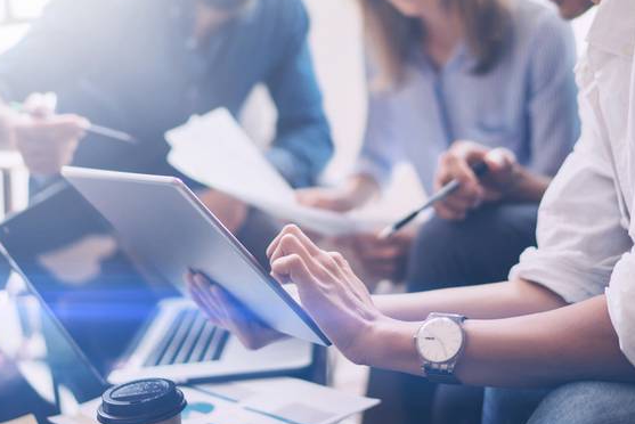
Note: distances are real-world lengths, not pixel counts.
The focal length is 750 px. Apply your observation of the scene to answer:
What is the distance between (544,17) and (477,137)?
0.86ft

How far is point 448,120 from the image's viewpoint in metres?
1.56

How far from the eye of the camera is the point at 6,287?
2.99ft

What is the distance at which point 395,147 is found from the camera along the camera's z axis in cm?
163

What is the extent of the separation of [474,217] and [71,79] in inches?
35.5

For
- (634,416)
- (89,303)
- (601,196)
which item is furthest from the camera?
(89,303)

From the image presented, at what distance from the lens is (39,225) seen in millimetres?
938

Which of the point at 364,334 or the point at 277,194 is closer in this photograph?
the point at 364,334

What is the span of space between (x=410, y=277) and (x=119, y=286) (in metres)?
0.50

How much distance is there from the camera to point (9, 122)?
3.87 ft

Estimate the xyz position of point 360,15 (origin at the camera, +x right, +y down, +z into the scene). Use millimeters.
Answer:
(93, -424, 1611)

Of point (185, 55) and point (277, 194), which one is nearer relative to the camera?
point (277, 194)

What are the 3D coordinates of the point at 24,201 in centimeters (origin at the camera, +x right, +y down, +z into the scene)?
(-62, -2, 156)

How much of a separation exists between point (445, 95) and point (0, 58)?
2.84ft

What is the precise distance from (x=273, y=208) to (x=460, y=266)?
0.91 ft

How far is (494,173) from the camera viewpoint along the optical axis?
1071 mm

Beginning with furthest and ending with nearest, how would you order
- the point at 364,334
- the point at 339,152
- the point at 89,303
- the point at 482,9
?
the point at 339,152 → the point at 482,9 → the point at 89,303 → the point at 364,334

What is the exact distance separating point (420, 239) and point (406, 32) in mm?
600

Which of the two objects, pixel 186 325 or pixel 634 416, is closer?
pixel 634 416

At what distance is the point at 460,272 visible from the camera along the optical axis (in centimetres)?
105

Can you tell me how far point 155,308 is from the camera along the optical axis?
3.74ft

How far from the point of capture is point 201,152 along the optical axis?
100cm

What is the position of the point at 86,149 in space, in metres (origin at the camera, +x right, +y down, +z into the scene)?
(-0.46, -0.12, 1.49)
